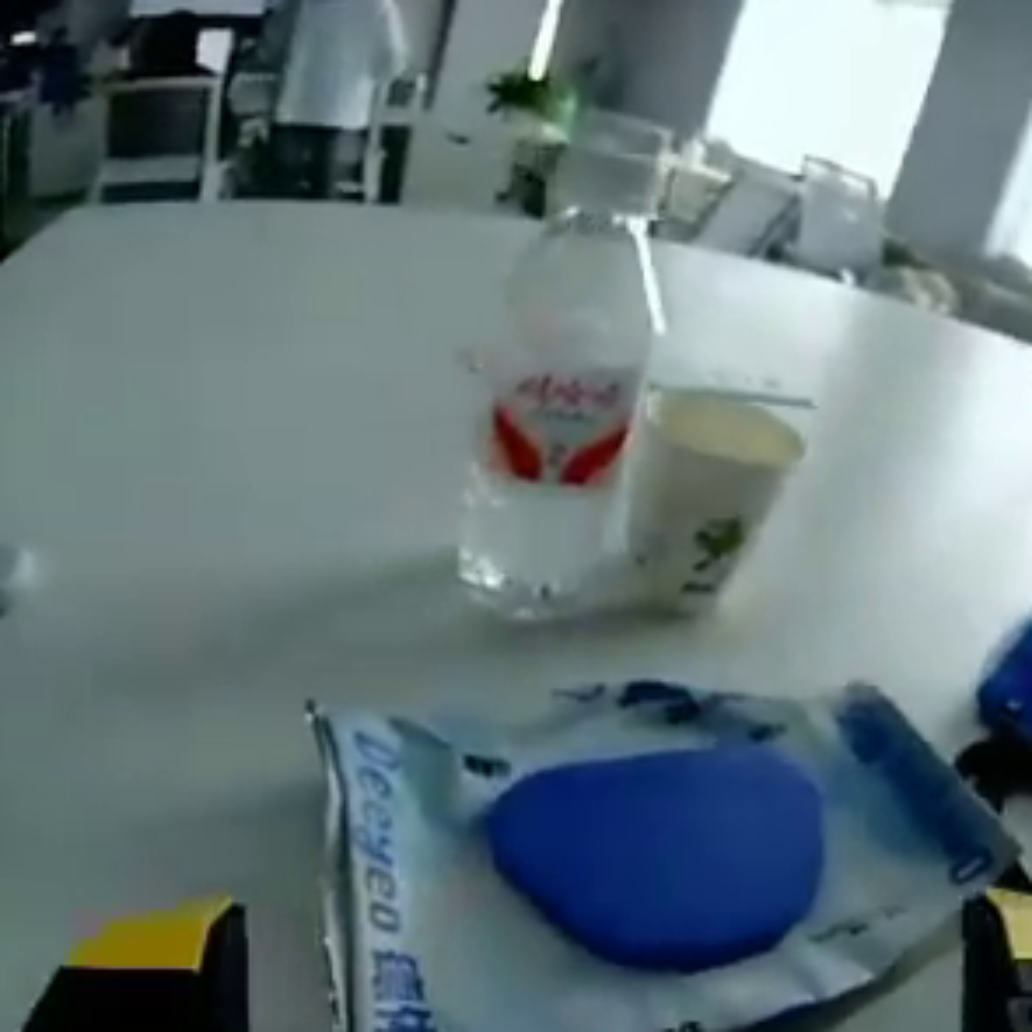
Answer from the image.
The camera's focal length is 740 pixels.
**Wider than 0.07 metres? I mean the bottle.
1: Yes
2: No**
2

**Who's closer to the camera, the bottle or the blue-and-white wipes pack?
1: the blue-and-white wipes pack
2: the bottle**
1

